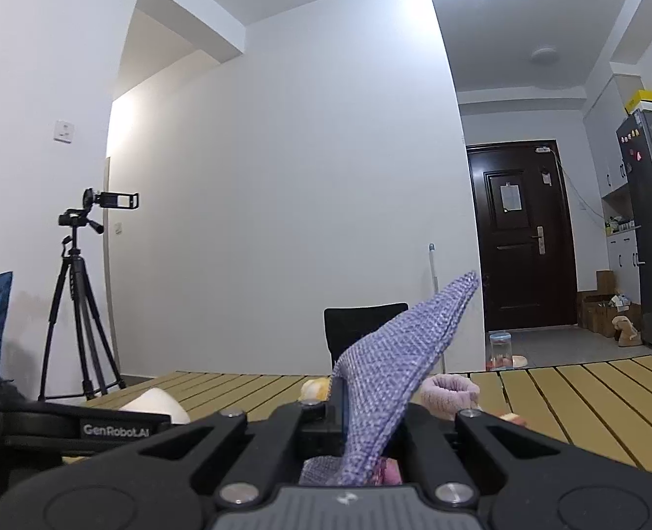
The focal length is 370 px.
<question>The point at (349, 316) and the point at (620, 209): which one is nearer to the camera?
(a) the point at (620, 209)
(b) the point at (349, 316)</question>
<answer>(b) the point at (349, 316)</answer>
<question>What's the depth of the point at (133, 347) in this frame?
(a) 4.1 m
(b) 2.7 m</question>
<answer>(b) 2.7 m</answer>
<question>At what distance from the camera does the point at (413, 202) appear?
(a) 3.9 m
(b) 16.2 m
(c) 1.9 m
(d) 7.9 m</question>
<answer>(c) 1.9 m</answer>
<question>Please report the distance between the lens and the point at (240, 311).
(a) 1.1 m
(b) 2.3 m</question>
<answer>(b) 2.3 m</answer>
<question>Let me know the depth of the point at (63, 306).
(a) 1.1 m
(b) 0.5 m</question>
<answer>(a) 1.1 m</answer>
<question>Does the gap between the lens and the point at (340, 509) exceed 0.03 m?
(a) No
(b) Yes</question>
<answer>(b) Yes</answer>
